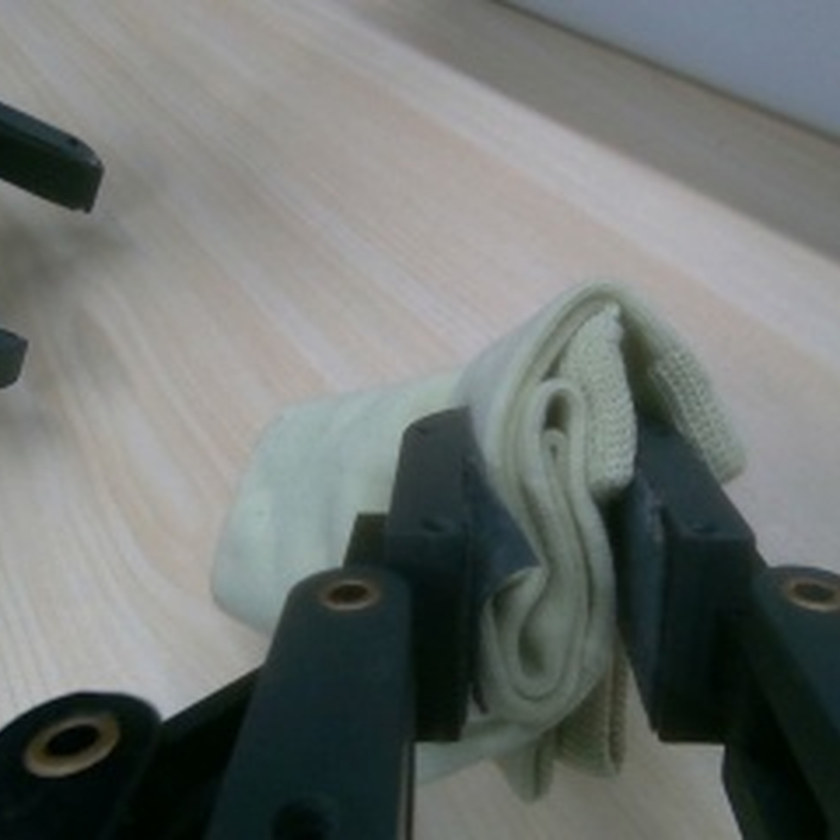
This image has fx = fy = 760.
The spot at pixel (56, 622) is 0 mm above the table.
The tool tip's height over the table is 50 mm.
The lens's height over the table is 148 mm.
